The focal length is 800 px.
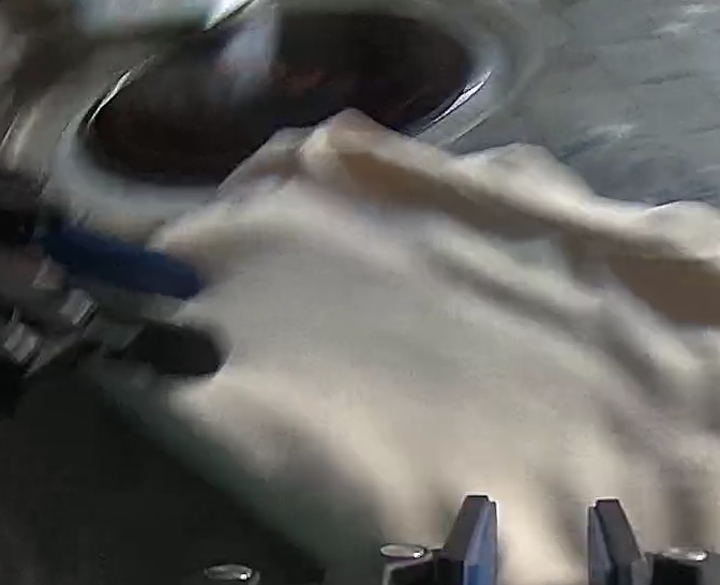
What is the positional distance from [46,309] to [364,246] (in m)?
0.112

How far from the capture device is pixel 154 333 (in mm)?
221

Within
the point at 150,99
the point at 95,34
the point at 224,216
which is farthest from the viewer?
the point at 95,34

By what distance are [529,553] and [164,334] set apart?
0.121 meters

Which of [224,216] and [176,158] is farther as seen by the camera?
[176,158]

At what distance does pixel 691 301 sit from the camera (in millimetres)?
226

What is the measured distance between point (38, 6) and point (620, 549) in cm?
77.1

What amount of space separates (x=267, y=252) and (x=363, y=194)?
47mm

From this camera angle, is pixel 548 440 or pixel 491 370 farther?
pixel 491 370

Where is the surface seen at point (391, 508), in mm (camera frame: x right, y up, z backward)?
(6, -46, -167)

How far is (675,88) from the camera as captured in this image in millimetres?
385

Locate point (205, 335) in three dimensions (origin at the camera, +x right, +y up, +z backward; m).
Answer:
(-0.046, -0.012, -0.230)

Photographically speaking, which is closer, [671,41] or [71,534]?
[71,534]

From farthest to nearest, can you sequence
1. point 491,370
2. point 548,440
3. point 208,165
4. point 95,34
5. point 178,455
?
point 95,34 → point 208,165 → point 178,455 → point 491,370 → point 548,440

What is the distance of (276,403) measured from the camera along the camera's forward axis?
0.217 meters

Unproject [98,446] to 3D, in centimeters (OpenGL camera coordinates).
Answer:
(-9.0, -4.9, -25.5)

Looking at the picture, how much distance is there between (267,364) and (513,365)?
72mm

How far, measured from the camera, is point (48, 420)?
0.881 ft

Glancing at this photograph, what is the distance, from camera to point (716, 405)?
18.0 centimetres

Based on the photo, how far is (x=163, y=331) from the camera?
22.2 cm

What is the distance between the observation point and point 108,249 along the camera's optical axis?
248 millimetres

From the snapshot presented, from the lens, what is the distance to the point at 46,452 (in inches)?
10.08

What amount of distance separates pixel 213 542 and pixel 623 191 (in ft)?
0.695
